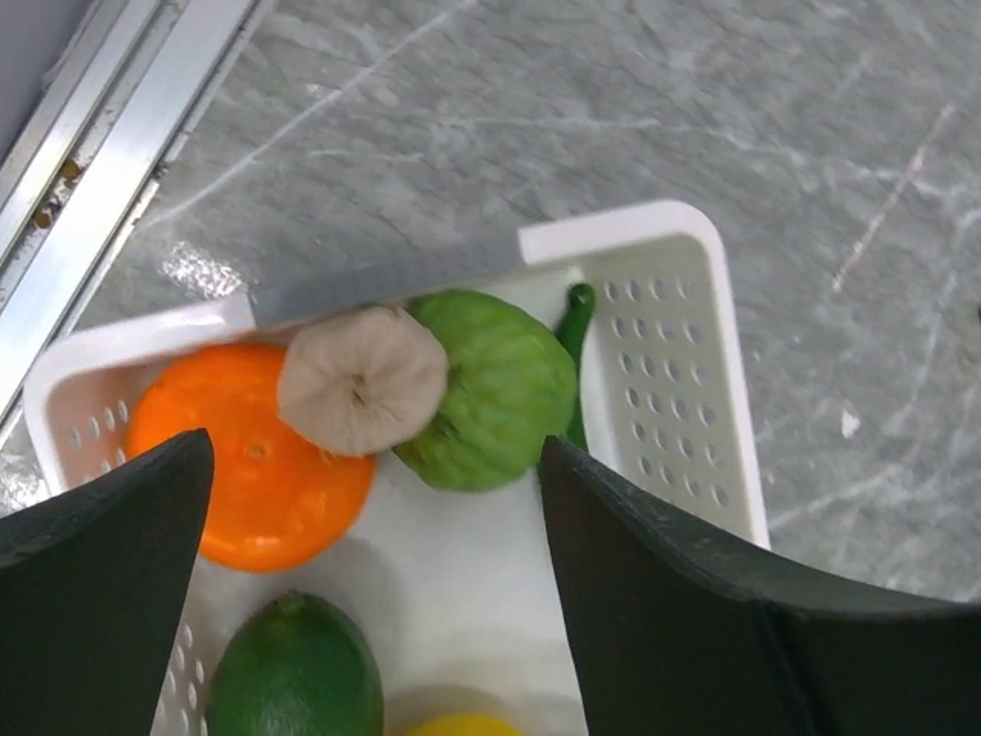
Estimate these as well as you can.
Ignoring left-right and up-down, how far ahead of the fingers along the gripper's pointing direction is the whitish bulb, in meters? No need to be exact. Tell me briefly.
=> 0.04m forward.
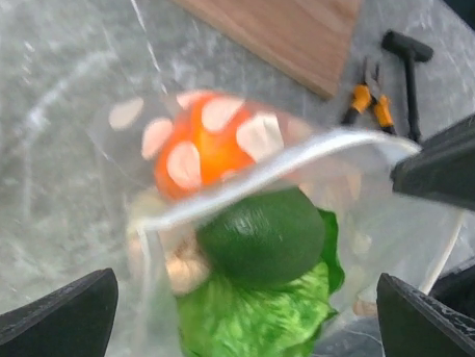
Ignoring left-right and up-down, how far ahead of the fingers along the gripper's pointing direction is the wooden board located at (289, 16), in meters? No need to be exact. Tell me briefly.
=> 0.40m forward.
